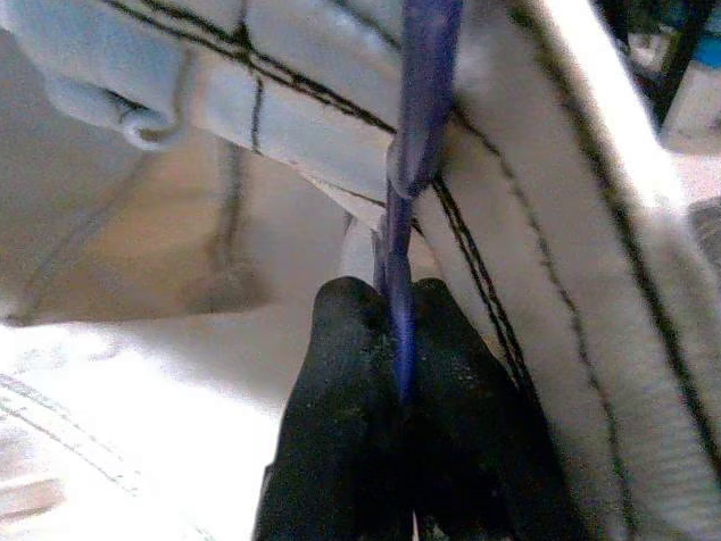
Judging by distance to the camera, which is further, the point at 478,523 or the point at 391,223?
the point at 391,223

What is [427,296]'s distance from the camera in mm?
76

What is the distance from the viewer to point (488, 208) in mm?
63

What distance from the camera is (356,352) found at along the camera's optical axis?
0.211 feet

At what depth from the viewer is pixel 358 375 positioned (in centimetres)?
6.2

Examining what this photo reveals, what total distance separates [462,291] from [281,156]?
0.135 ft

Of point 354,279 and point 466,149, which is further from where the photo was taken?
point 354,279

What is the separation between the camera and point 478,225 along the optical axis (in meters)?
0.065

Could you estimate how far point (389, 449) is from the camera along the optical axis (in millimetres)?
59

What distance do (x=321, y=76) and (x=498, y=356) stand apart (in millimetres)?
51

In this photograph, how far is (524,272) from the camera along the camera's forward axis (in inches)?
2.41

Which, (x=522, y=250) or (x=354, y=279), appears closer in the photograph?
(x=522, y=250)

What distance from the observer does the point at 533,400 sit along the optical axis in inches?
2.65

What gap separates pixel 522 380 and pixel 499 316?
0.033 feet

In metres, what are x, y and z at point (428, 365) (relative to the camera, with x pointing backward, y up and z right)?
(-0.065, -0.013, 0.010)

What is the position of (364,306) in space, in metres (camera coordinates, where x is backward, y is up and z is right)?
(-0.074, -0.006, 0.001)

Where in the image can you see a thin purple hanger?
(420, 90)
